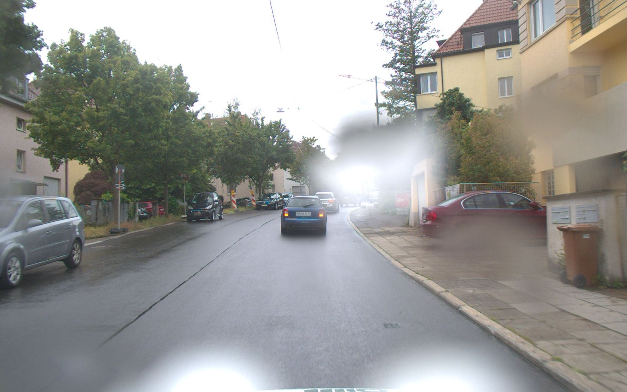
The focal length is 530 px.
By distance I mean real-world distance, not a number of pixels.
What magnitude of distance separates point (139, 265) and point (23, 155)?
2327cm

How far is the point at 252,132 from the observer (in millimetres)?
51757

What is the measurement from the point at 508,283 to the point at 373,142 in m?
28.5

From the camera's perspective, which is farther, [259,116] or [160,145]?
[259,116]

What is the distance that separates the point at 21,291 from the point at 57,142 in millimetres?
12991

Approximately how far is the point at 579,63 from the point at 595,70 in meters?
0.64

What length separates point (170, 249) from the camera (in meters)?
15.0

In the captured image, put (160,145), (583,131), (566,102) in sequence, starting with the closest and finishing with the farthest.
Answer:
(583,131), (566,102), (160,145)

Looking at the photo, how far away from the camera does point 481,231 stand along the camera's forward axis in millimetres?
13429

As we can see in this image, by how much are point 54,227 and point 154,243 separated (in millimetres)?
5583

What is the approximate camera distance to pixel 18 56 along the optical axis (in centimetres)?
1030

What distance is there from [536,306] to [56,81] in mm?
21469

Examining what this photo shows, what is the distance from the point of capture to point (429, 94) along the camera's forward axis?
46.6 metres

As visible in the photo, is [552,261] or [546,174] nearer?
[552,261]

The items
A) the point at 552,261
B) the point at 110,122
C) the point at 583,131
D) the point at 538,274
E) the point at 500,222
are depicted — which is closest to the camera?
the point at 538,274

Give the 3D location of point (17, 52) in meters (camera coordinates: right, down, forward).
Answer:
(-5.85, -2.60, 10.24)

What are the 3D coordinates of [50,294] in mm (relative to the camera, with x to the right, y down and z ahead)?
(-4382, 1586, 8623)

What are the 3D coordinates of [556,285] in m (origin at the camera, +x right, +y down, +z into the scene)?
(3.65, 1.35, 8.09)

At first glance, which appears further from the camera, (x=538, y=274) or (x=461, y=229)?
(x=461, y=229)

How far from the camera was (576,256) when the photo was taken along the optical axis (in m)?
8.19

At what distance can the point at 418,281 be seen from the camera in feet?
30.6

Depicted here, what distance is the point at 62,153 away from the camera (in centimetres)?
2108

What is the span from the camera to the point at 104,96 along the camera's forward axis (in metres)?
21.6
